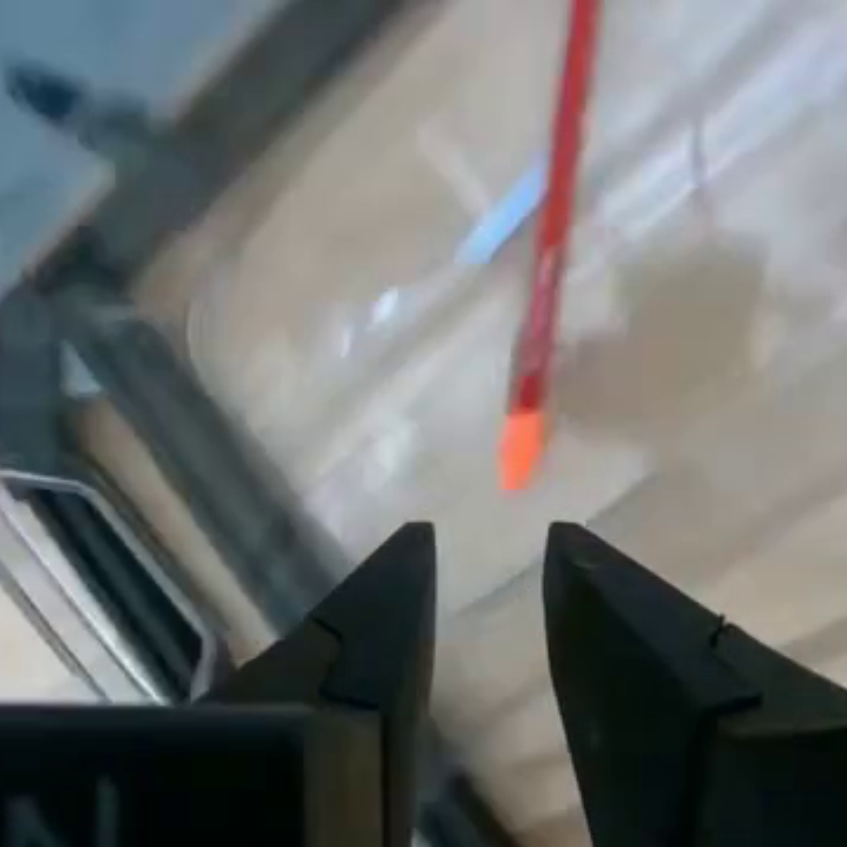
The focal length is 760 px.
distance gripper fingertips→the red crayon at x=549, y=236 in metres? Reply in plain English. The red crayon at x=549, y=236 is 0.147 meters away.
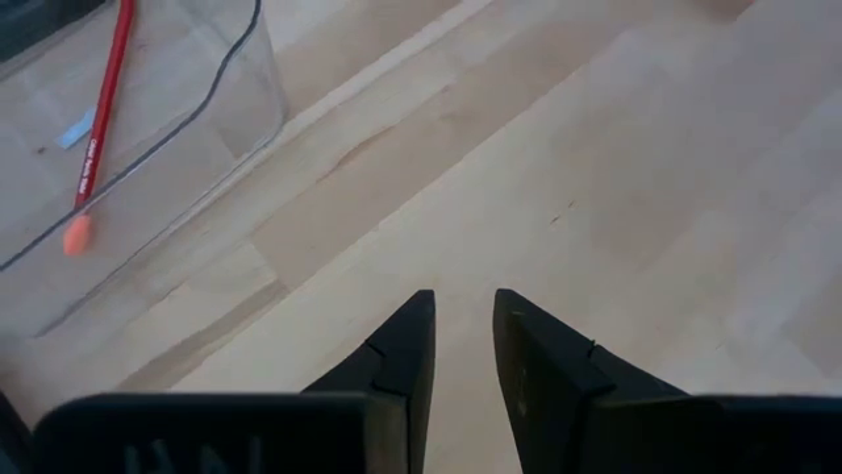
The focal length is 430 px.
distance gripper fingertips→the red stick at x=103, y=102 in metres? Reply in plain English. The red stick at x=103, y=102 is 0.298 meters away.
